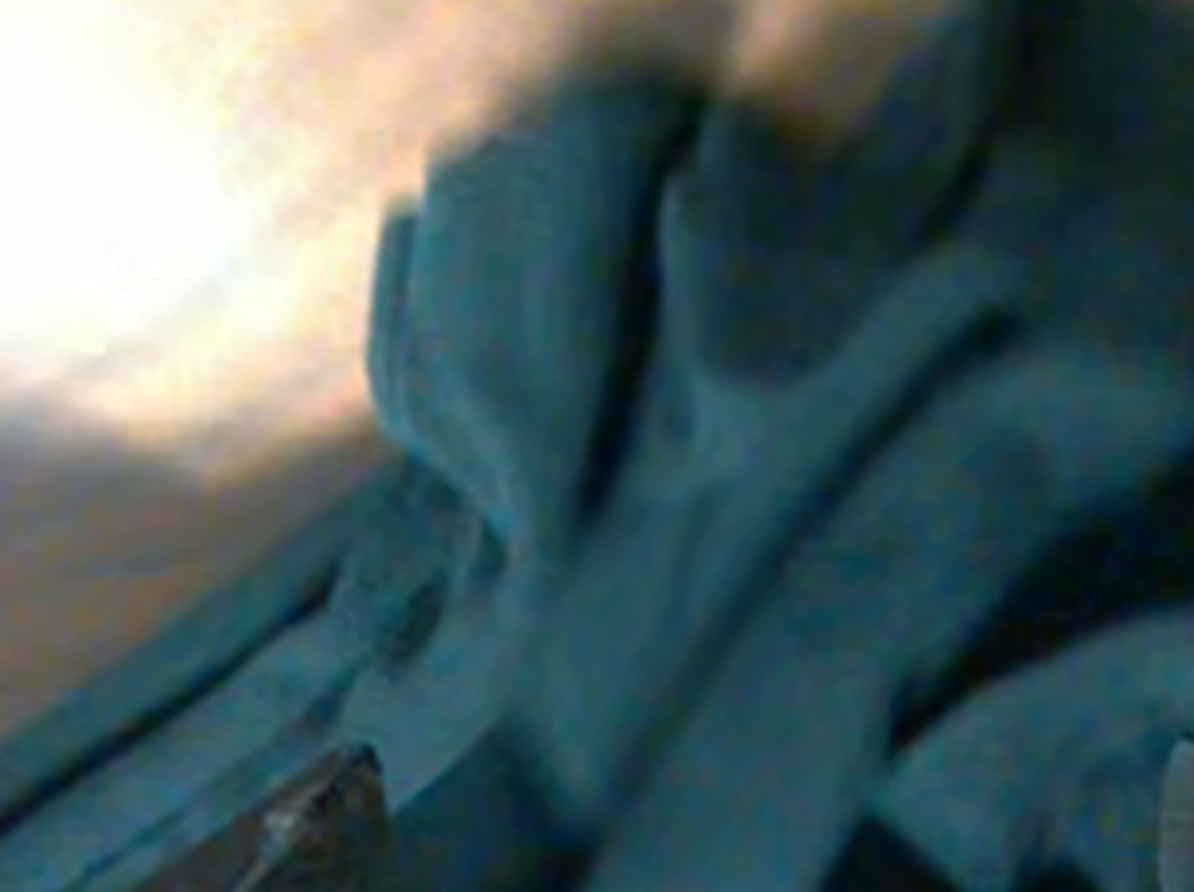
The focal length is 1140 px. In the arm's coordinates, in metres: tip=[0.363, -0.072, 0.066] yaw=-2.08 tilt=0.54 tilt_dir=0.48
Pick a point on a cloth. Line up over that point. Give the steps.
Cloth: pixel (1069, 428)
Where the gripper would land: (1015, 588)
Gap right in the image ≈ 0.007 m
Gap up in the image ≈ 0.024 m
Image right, in the arm's axes = (cos(yaw), sin(yaw)) = (cos(-2.08), sin(-2.08)) = (-0.487, -0.873)
Image up, in the arm's axes = (-sin(yaw), cos(yaw)) = (0.873, -0.487)
Move = gap right × image right + gap up × image up = 0.007 × (-0.487, -0.873) + 0.024 × (0.873, -0.487) = (0.018, -0.018) m
New position = tip + move = (0.363, -0.072) + (0.018, -0.018) = (0.381, -0.090) m
Distance to move = √(0.018² + (-0.018)²) = 0.025 m
Lined up to begin with (within 0.02 m)? 0.025 ≥ 0.02, so no
